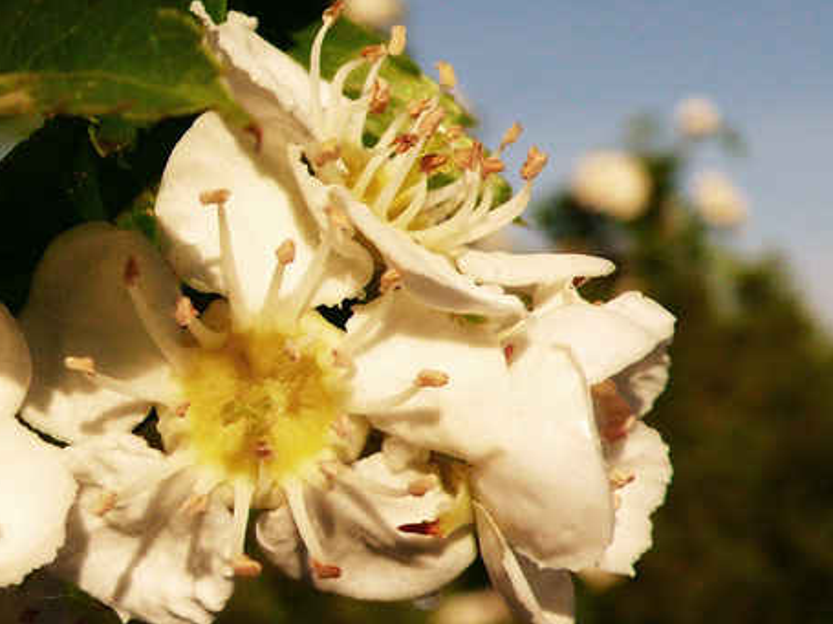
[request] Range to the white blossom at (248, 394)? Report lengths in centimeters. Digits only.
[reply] 7.6
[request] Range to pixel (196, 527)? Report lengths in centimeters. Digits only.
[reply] 7.5
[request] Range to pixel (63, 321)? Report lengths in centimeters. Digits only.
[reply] 7.5
